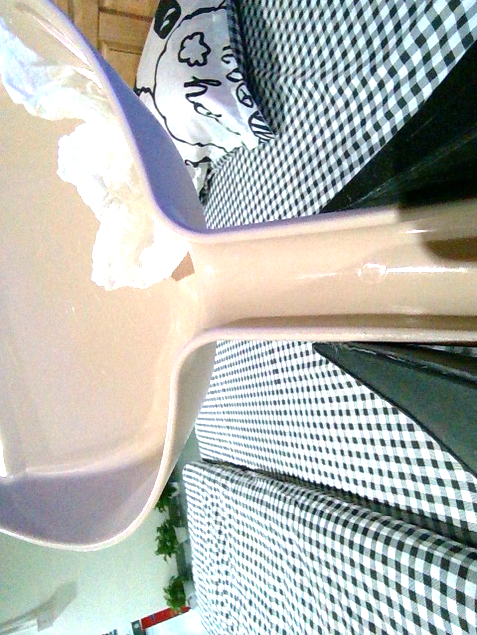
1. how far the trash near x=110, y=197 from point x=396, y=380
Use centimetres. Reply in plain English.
Measured point to point, the trash near x=110, y=197 and point x=396, y=380 are 11.8cm apart.
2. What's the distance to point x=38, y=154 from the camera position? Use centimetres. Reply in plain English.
Point x=38, y=154 is at a depth of 16.3cm.
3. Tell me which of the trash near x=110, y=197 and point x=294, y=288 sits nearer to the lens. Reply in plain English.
Checking the trash near x=110, y=197 against point x=294, y=288, the one with less depth is point x=294, y=288.
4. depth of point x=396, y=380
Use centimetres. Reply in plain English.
From the viewpoint of this photo, point x=396, y=380 is 7.0cm away.
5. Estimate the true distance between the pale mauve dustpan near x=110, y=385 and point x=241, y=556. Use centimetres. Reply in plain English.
The 3D distance between the pale mauve dustpan near x=110, y=385 and point x=241, y=556 comes to 88.2cm.
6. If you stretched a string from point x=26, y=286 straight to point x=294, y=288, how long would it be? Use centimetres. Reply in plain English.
The vector from point x=26, y=286 to point x=294, y=288 has a length of 15.7cm.
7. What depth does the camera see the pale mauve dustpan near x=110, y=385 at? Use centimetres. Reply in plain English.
The pale mauve dustpan near x=110, y=385 lies at roughly 19.2cm from the camera.
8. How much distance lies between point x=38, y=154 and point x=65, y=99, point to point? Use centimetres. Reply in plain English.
The distance separating point x=38, y=154 and point x=65, y=99 is roughly 4.3cm.
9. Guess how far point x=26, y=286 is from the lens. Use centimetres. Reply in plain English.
The depth at point x=26, y=286 is 19.4cm.
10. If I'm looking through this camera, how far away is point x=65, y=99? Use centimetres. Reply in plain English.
The distance from the camera to point x=65, y=99 comes out to 13.0cm.
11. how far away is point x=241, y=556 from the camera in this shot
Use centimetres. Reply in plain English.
The image puts point x=241, y=556 at a depth of 90.5cm.
